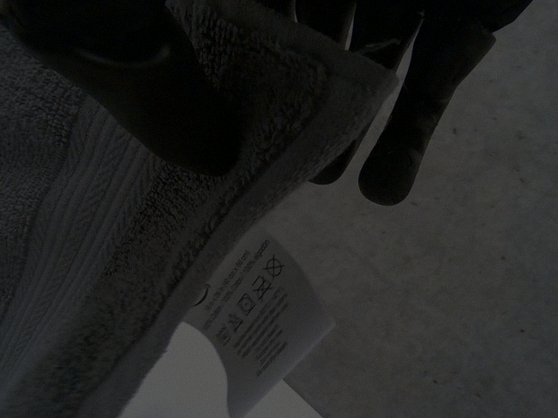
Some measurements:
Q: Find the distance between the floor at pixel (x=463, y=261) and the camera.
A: 0.63 m
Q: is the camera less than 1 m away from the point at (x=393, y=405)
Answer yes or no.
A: yes
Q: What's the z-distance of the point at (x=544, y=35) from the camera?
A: 0.60 m
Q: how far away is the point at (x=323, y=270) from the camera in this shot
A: 0.69 m
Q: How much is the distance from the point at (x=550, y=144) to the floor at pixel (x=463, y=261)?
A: 0.25 m
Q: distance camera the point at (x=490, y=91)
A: 0.62 m
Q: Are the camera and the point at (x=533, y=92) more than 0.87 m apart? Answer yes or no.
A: no
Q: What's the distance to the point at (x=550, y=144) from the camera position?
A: 0.59 m
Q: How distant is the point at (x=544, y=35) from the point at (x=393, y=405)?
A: 0.73 m
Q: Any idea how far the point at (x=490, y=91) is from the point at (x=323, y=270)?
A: 0.45 m
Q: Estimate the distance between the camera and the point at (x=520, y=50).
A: 0.61 m
